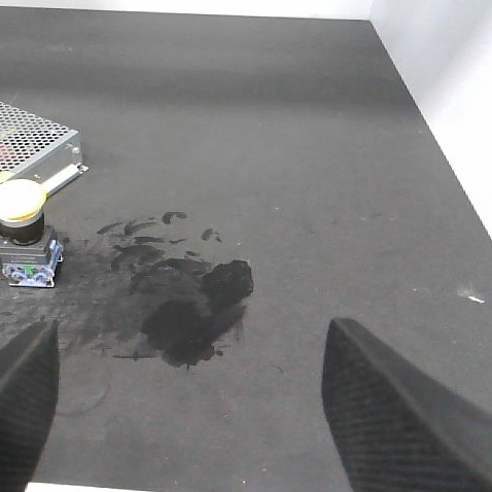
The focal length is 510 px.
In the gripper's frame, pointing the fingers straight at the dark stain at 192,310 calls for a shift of 0.1 inches right and 4.5 inches down.
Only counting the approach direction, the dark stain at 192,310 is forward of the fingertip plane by 8.6 inches.
